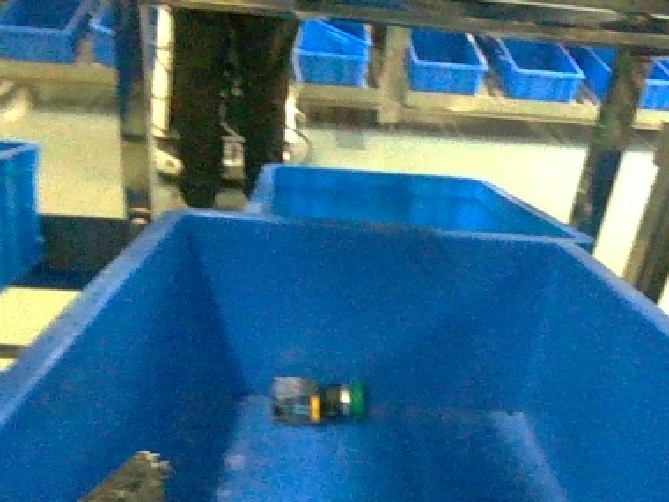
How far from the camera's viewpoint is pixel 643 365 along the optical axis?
43.8 centimetres

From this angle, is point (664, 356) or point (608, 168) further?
point (608, 168)

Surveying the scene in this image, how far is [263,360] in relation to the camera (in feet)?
2.07

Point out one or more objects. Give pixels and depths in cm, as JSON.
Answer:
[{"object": "green button", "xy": [317, 402], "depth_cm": 60.1}]

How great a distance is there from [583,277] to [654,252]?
0.52 meters

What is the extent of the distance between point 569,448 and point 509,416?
0.10 m

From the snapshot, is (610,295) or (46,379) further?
(610,295)

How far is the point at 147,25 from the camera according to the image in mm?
936

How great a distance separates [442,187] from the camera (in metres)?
1.06

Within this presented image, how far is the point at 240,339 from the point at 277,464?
12.9cm

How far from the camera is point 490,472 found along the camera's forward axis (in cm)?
55.3

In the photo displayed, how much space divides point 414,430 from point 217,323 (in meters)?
0.20

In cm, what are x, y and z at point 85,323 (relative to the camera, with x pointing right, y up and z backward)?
(-12.6, -3.7, -35.9)

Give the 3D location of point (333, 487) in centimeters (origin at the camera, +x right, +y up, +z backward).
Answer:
(-0.1, -17.9, -52.0)

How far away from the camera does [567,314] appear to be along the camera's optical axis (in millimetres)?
570

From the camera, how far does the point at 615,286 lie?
0.50m

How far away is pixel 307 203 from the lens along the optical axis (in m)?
1.03

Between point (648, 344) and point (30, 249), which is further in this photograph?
point (30, 249)
